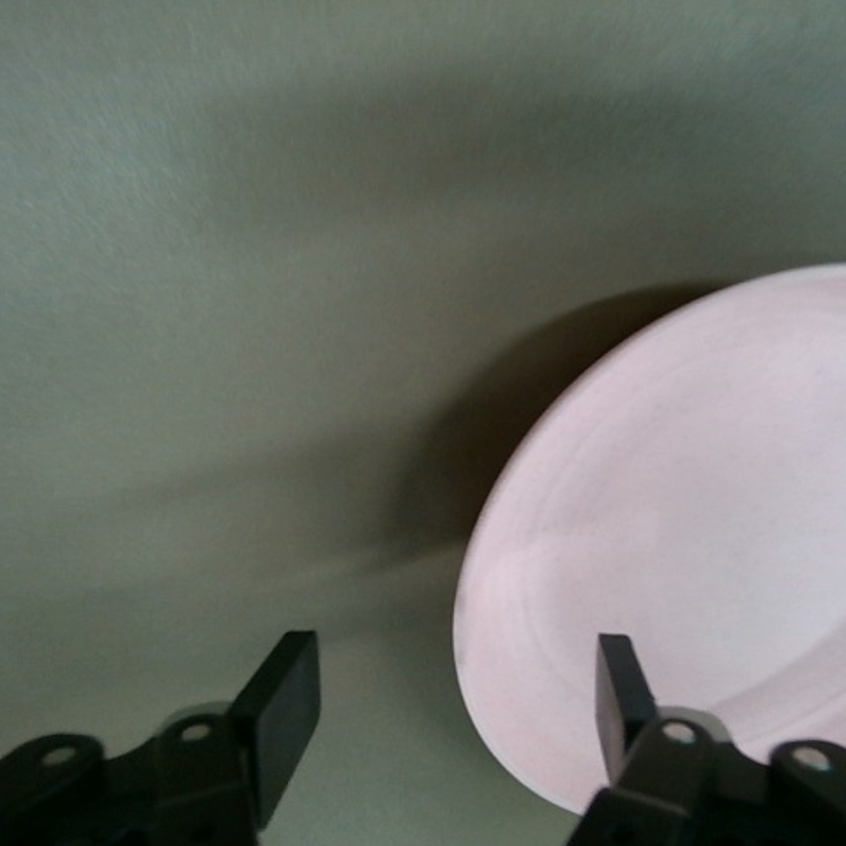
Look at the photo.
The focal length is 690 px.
Must the jaws be moved left so they line up with the pink plate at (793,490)? Return a boolean.
False
In the direction the fingers point, how far is the pink plate ahead of the jaws?
~55 mm.
